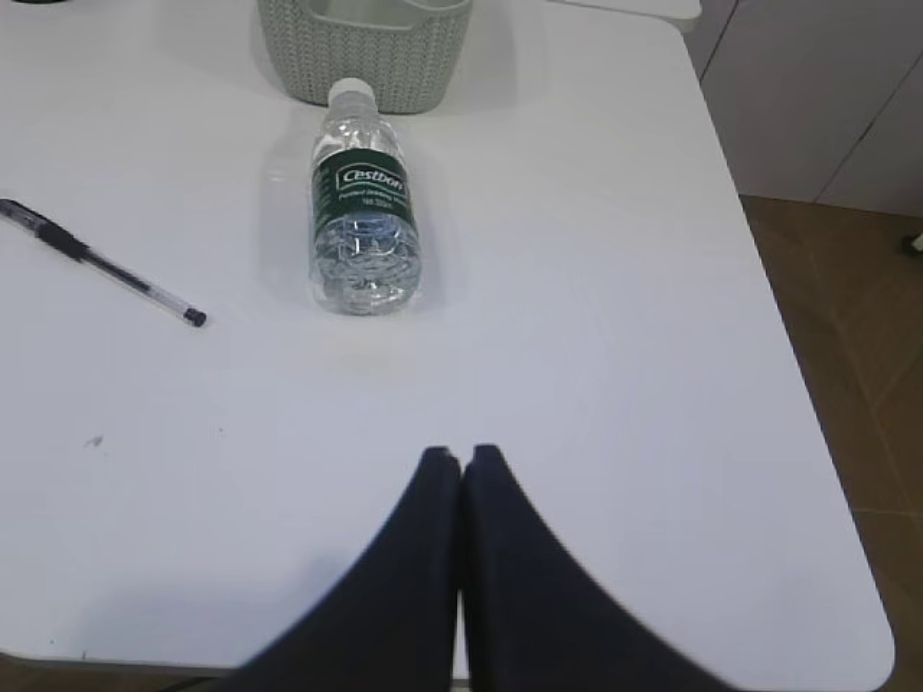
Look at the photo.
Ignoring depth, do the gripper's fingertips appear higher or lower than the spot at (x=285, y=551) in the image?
In the image, the gripper's fingertips appear higher than the spot at (x=285, y=551).

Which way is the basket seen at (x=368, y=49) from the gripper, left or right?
Confirmed: left.

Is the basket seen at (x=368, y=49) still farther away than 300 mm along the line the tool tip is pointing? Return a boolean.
true

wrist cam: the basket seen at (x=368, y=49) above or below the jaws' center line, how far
Just 40 mm up.

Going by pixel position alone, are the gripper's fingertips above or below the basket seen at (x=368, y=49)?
In the photo, the gripper's fingertips are below the basket seen at (x=368, y=49).

